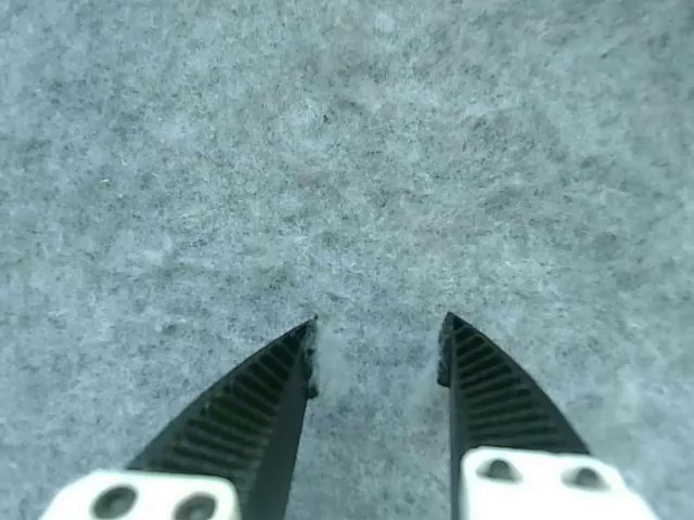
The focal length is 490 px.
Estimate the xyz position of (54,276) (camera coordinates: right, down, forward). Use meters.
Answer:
(-0.088, 0.005, 0.148)

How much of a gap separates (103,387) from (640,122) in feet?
0.538

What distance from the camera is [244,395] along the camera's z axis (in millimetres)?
100

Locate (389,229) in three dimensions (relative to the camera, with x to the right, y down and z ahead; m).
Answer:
(0.012, -0.008, 0.134)

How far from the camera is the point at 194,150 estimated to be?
0.470ft

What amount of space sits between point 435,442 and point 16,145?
15.3 cm

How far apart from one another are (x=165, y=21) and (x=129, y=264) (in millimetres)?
74

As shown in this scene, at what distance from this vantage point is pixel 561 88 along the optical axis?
0.129m

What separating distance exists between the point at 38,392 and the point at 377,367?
0.334ft

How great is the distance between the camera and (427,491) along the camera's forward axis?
5.06 inches

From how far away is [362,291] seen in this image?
0.134 metres

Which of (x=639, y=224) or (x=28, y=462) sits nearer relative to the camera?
(x=639, y=224)

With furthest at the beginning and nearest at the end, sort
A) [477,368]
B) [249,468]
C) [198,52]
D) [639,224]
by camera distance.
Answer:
[198,52] > [639,224] > [477,368] > [249,468]

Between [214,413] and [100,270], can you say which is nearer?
[214,413]

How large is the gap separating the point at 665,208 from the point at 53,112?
17.5cm

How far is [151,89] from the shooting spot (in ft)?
0.480

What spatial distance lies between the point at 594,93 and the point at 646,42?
0.061ft

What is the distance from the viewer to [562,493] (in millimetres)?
70

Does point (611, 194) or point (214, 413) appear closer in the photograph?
point (214, 413)

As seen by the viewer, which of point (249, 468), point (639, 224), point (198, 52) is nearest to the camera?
point (249, 468)

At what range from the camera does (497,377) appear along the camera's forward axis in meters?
0.101

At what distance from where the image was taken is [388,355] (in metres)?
0.132

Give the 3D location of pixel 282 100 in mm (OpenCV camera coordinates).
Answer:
(-18, -46, 140)
